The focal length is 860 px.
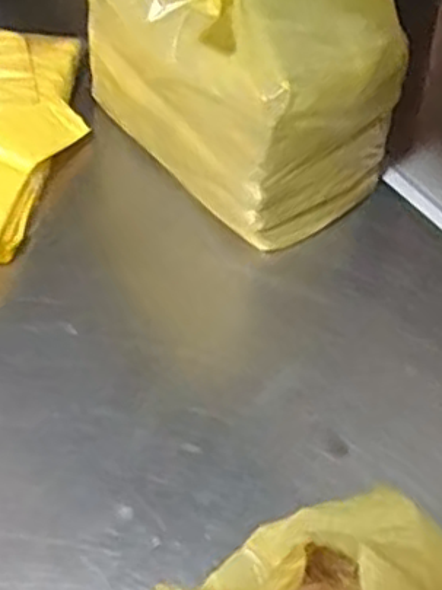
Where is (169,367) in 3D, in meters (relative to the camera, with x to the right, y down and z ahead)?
(-0.038, 0.054, 0.644)

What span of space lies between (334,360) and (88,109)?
12.58 inches

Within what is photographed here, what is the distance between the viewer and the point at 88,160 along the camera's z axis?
0.74m

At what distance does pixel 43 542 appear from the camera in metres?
0.56

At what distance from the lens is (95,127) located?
29.77 inches

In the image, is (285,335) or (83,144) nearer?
(285,335)

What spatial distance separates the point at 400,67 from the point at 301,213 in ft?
0.46

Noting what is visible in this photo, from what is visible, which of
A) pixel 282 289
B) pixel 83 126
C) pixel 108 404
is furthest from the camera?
pixel 83 126

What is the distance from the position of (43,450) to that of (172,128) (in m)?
0.25

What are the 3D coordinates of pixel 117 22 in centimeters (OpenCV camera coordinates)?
(-8.0, -21.0, 65.3)

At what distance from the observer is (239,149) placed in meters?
0.61

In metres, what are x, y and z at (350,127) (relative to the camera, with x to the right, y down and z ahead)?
(0.097, -0.126, 0.630)

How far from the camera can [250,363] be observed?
25.64 inches

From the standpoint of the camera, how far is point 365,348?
0.65 metres

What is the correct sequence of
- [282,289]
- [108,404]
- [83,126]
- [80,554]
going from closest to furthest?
1. [80,554]
2. [108,404]
3. [282,289]
4. [83,126]

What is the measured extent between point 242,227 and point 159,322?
0.10m

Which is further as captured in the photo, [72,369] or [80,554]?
[72,369]

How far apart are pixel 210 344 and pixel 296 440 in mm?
100

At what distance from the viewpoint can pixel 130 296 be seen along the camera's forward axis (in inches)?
26.39

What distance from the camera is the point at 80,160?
28.95 inches

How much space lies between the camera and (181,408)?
2.053ft

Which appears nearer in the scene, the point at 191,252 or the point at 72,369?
the point at 72,369

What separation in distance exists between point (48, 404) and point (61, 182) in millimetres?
201
